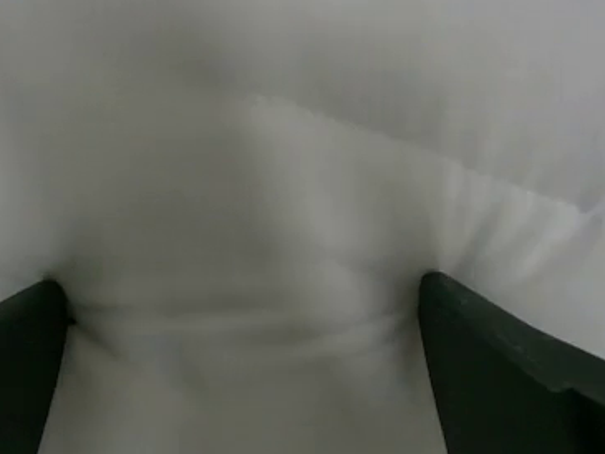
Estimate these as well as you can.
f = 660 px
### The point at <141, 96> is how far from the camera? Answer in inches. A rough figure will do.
I'd say 5 in.

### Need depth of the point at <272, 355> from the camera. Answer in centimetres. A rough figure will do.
Roughly 15 cm.

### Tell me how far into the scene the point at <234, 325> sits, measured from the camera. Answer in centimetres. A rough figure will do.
Around 15 cm.

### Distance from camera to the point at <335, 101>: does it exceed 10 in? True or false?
false

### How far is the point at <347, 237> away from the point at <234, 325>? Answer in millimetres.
About 32 mm, straight-line.

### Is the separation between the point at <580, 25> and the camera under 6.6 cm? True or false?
false

